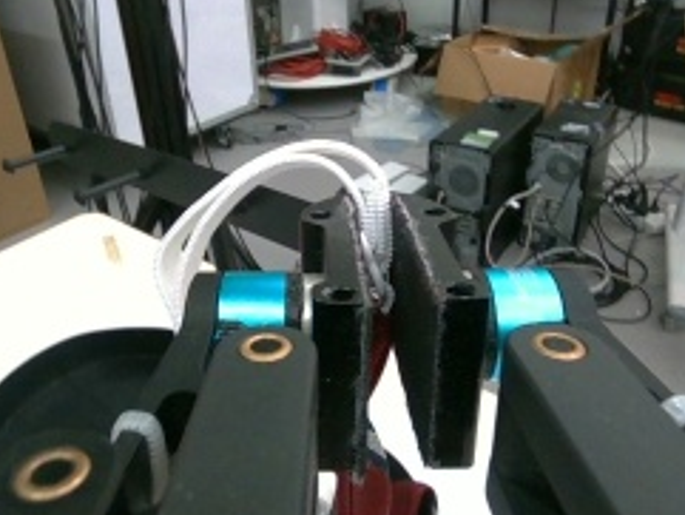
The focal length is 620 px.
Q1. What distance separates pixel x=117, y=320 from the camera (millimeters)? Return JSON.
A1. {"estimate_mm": 496}

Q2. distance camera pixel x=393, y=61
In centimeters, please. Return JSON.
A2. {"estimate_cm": 299.3}

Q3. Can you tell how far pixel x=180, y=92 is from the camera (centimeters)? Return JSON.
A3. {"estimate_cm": 135.4}

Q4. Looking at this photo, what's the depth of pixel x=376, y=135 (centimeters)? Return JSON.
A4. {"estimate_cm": 255.4}

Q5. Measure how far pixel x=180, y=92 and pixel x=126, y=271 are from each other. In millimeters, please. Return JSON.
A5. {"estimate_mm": 878}

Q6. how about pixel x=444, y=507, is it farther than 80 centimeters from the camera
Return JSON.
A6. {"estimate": false}

